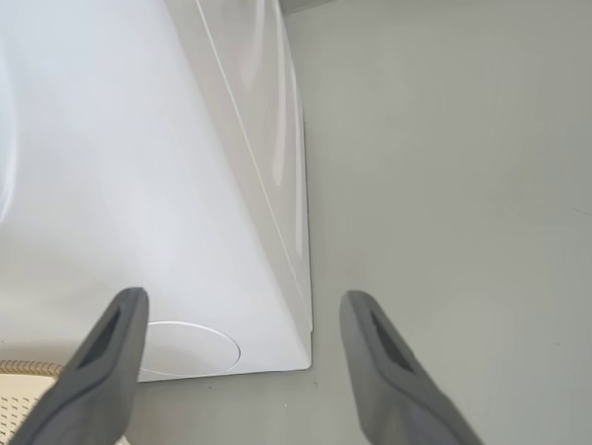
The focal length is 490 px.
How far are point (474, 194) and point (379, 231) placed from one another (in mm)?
105

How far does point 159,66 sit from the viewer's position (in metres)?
0.209

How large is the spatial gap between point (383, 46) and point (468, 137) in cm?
23.1

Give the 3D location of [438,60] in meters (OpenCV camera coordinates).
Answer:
(0.193, -0.221, 0.689)

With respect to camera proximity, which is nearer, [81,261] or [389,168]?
[81,261]

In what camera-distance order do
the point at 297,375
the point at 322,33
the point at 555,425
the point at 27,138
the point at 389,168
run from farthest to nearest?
the point at 322,33 > the point at 389,168 > the point at 297,375 > the point at 555,425 > the point at 27,138

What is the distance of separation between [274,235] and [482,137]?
0.348 meters

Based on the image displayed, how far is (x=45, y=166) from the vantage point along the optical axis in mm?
248

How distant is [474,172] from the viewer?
55.4 cm

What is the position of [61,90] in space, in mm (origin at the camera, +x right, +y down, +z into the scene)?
(-109, -62, 214)

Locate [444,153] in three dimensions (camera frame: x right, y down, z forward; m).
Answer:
(0.168, -0.079, 0.580)

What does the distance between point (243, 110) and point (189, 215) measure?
0.073m

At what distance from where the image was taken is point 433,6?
77.1 centimetres

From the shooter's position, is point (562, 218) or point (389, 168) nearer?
point (562, 218)

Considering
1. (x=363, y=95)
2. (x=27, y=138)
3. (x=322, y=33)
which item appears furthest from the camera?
(x=322, y=33)

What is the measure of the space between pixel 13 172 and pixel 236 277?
0.513 ft

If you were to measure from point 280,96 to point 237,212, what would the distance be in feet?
0.720

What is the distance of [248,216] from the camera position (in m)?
0.287

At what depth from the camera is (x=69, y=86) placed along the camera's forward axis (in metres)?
0.214

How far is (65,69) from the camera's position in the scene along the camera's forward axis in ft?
0.678

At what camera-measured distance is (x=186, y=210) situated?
27.9 centimetres

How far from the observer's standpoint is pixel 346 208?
0.563 meters

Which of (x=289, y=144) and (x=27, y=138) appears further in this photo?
(x=289, y=144)
